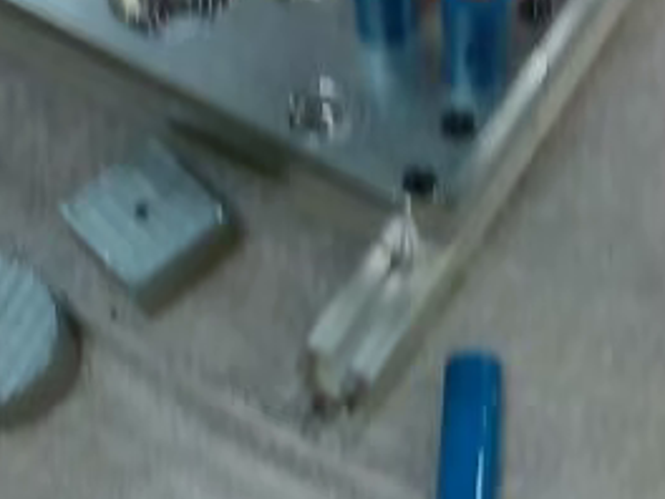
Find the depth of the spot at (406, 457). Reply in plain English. The camera is separated from the spot at (406, 457) by 0.475 meters.
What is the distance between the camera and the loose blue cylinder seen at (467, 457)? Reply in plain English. The z-distance from the camera to the loose blue cylinder seen at (467, 457) is 0.458 meters.
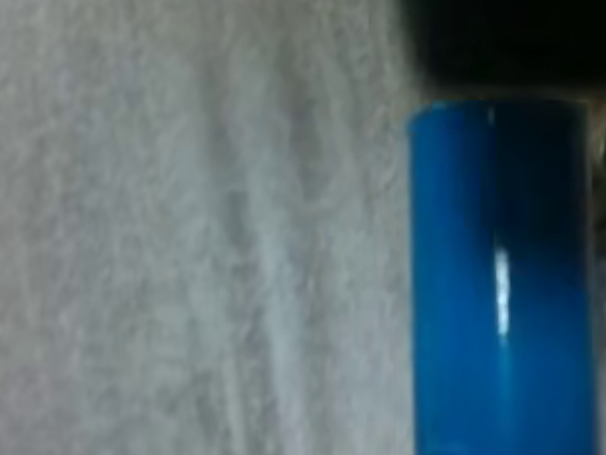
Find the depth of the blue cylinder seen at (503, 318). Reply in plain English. The camera is separated from the blue cylinder seen at (503, 318) by 0.092 meters.
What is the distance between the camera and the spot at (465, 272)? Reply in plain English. The z-distance from the camera to the spot at (465, 272) is 0.094 meters.
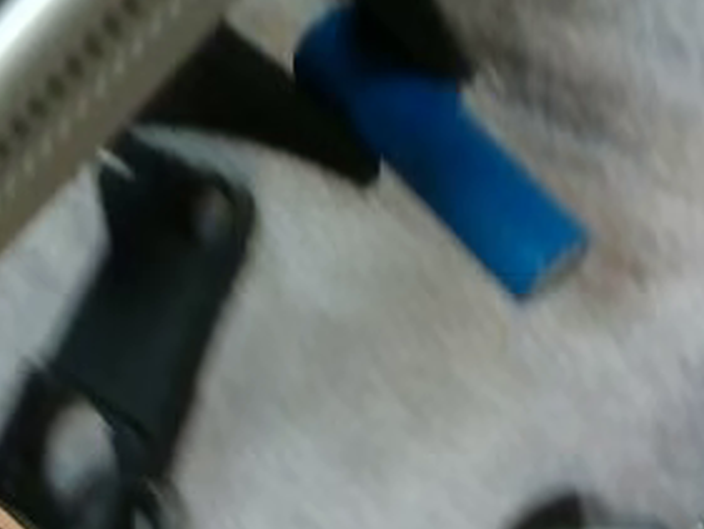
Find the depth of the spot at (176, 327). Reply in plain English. The camera is separated from the spot at (176, 327) by 0.341 meters.
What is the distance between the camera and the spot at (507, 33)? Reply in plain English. The z-distance from the camera to the spot at (507, 33) is 0.337 meters.
